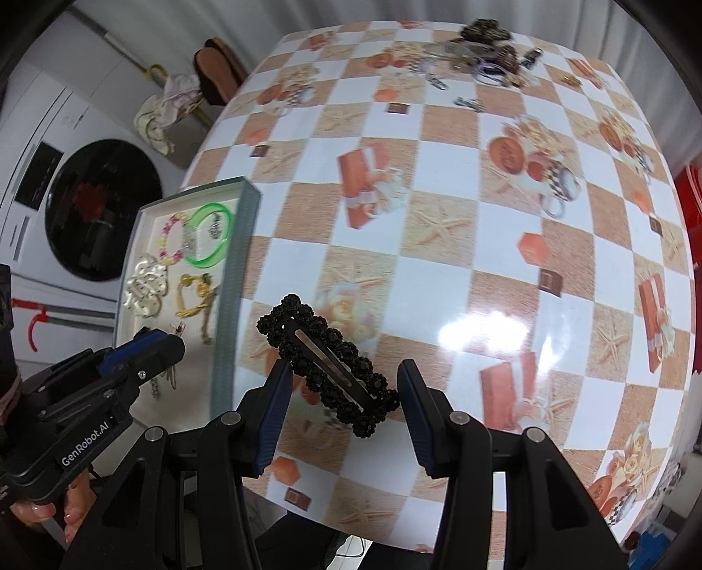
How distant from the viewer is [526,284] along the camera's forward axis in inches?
7.41

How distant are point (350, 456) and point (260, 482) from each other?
105mm

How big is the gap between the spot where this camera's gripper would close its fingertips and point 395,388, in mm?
93

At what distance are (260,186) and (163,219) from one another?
17.6 centimetres

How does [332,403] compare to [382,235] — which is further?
[382,235]

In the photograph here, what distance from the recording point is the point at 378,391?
0.117 m

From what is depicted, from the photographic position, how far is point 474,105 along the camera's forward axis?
0.229 meters

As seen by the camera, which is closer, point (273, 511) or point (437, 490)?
point (437, 490)

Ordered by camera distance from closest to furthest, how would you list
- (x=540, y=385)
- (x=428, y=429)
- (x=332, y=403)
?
(x=428, y=429)
(x=332, y=403)
(x=540, y=385)

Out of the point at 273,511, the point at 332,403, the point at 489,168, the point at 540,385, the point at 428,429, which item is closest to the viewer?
the point at 428,429

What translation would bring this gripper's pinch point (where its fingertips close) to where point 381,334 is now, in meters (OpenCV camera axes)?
(0.029, -0.008, 0.088)

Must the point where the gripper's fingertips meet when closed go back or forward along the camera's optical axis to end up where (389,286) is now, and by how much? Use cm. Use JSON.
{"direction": "forward", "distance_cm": 9.3}

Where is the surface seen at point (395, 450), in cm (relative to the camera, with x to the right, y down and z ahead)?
(4.2, 12.4, 19.5)

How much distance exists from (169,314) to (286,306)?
23.8cm

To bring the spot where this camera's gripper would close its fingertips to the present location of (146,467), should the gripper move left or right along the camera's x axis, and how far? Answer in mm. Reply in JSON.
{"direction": "left", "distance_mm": 54}

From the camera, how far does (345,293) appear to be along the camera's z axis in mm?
232

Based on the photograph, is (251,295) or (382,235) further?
(251,295)

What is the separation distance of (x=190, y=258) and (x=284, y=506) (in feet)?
0.939

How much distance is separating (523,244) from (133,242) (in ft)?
1.560

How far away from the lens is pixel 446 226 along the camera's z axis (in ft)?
0.712

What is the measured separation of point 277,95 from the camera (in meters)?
0.318

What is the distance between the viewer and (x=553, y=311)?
0.177 meters

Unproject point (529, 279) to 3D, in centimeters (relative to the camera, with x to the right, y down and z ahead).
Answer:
(15.6, -1.7, 18.8)

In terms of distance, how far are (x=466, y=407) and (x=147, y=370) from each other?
0.744 ft

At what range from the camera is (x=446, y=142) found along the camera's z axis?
0.231 metres

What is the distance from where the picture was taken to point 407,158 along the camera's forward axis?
0.240 m

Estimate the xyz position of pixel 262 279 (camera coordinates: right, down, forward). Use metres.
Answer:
(-0.081, -0.019, 0.258)
